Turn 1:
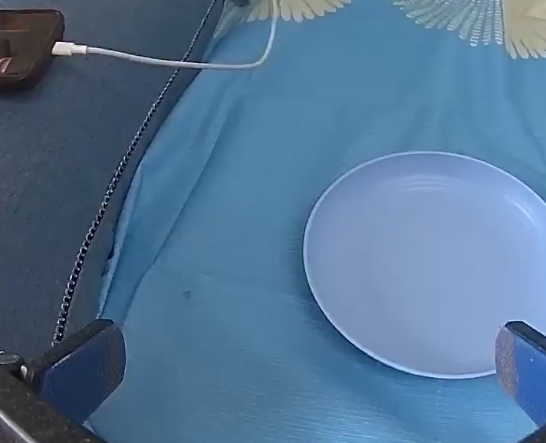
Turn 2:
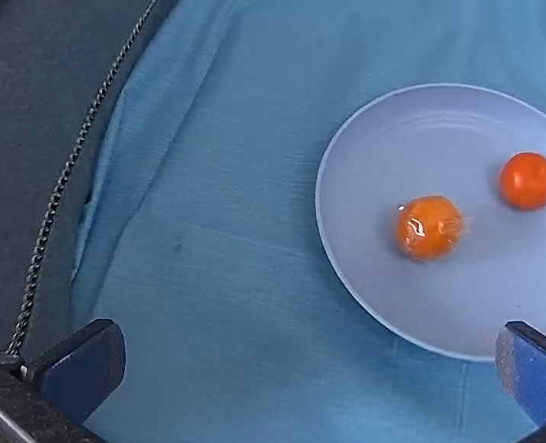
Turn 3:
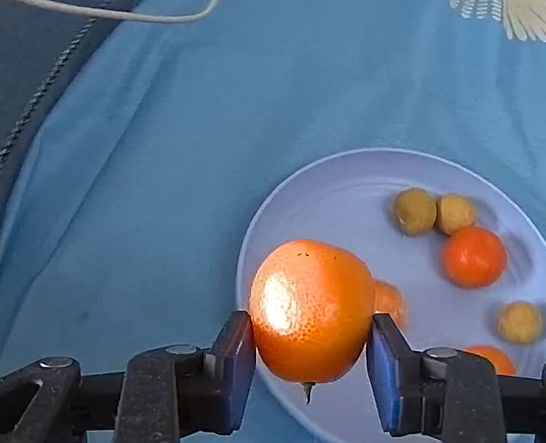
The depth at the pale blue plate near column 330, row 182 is 342 mm.
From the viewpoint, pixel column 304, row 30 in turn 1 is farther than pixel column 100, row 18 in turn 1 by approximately 199 mm.
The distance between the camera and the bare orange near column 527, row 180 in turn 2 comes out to 333 mm.
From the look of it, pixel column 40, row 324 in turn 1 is 319 mm from the camera.
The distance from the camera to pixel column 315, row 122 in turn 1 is 501 mm.
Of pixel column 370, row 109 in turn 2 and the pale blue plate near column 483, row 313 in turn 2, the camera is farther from pixel column 370, row 109 in turn 2.
